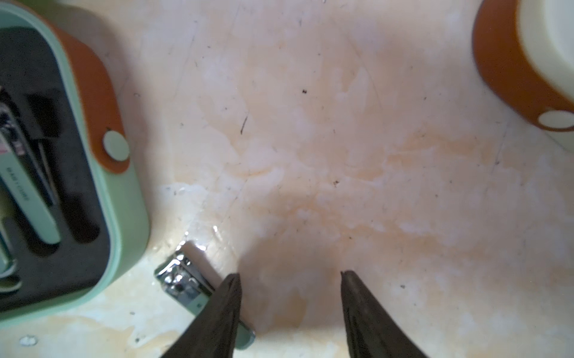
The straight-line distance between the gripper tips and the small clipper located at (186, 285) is 49 millimeters.
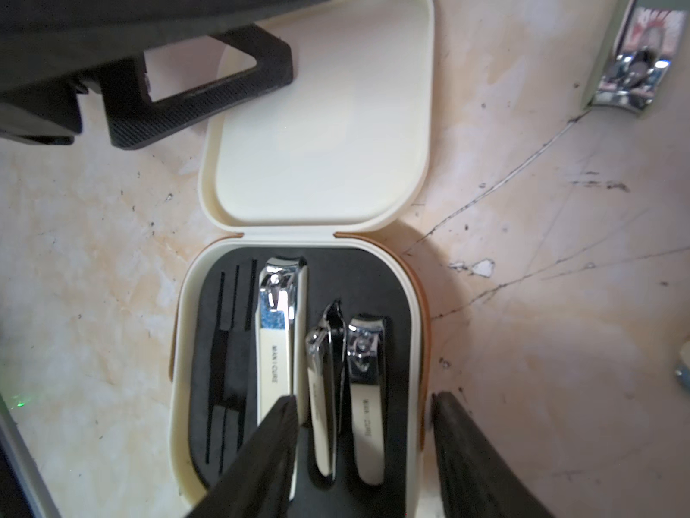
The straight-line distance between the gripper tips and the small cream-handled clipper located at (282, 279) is 53 millimeters.
